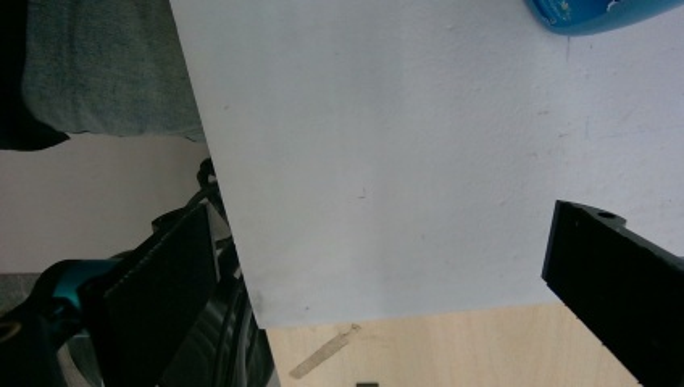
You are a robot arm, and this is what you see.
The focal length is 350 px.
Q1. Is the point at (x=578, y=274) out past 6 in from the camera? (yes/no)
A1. no

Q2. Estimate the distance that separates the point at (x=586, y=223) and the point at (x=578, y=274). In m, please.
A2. That's roughly 0.013 m.

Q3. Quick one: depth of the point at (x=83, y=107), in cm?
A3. That's 31.2 cm.

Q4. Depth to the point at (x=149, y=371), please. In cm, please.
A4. 6.9 cm.

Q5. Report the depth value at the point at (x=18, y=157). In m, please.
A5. 0.900 m.

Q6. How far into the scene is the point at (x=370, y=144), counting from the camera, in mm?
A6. 233 mm.

